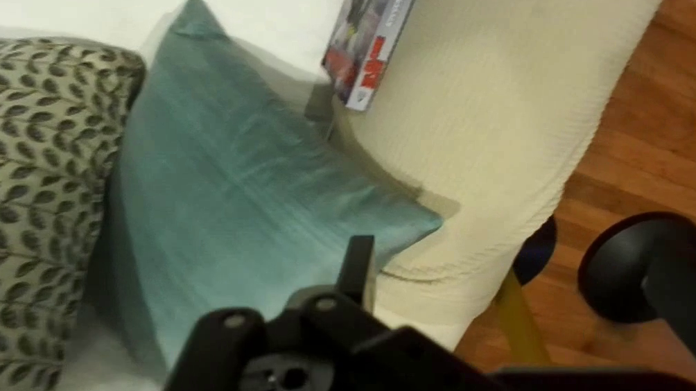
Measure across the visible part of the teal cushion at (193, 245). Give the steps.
Physical size ~ 30.9 cm
Edges: (116, 332), (309, 119)
Apparent size = sqrt((309 - 116)**2 + (332 - 119)**2) = 287 px
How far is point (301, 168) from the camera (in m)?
0.48
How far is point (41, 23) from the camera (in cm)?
56.3
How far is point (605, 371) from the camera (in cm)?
9.6
